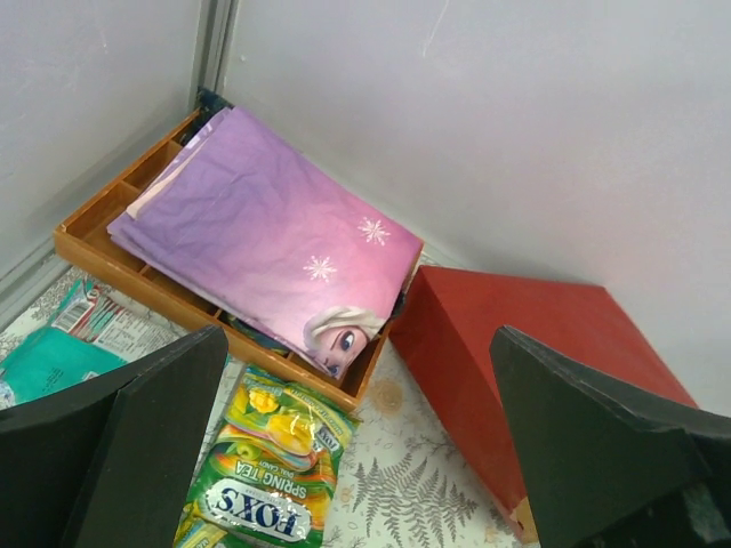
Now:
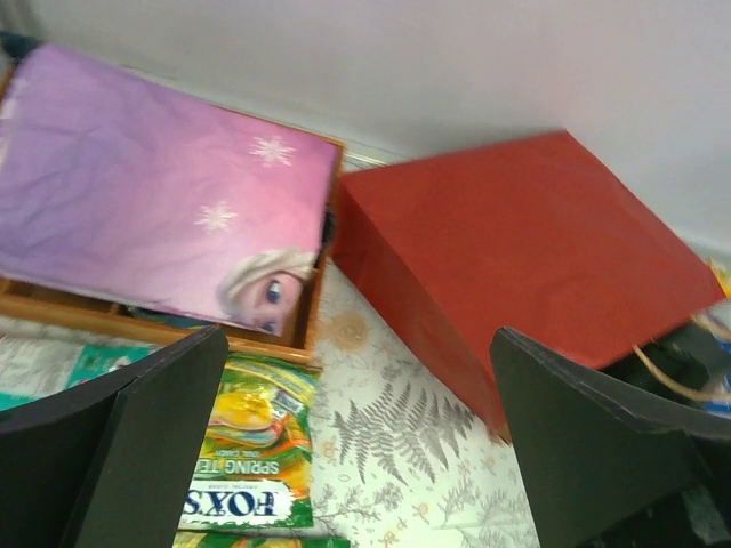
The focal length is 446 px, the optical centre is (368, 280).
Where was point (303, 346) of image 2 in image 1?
[355, 395]
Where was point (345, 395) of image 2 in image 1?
[371, 451]
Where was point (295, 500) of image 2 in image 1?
[311, 528]
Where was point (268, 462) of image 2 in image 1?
[299, 486]
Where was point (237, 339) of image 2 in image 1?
[303, 370]
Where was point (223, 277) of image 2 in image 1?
[313, 317]
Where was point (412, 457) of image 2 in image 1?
[415, 527]
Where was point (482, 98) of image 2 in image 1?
[543, 239]
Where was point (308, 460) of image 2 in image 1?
[330, 497]
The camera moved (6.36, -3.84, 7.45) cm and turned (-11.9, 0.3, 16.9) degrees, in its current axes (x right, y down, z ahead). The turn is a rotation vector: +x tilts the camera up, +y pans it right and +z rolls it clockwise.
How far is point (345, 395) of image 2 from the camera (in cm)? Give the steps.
Match in image 1: (371, 451)
Lens distortion: small
Corrected for the turn = (371, 451) rotated by (11.9, -0.3, -16.9) degrees = (402, 345)
Shift in x = 402 - 345 = 57 px
Pixels from centre = 402 - 368 = 34 px
Depth = (focal length * move right - pixels from centre * move ahead) / shift = (446 * 6.36 - 34 * 7.45) / 57 = (2836.56 - 253.3) / 57 = 2583.26 / 57 = 45.3 cm
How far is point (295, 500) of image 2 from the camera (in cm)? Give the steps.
Match in image 1: (311, 528)
Lens distortion: small
Corrected for the turn = (311, 528) rotated by (11.9, -0.3, -16.9) degrees = (369, 424)
Shift in y = 424 - 500 = -76 px
Pixels from centre = 424 - 280 = 144 px
Depth = (focal length * move down - pixels from centre * move ahead) / shift = (446 * (-3.84) - 144 * 7.45) / (-76) = (-1712.64 - 1072.8) / (-76) = -2785.44 / (-76) = 36.7 cm
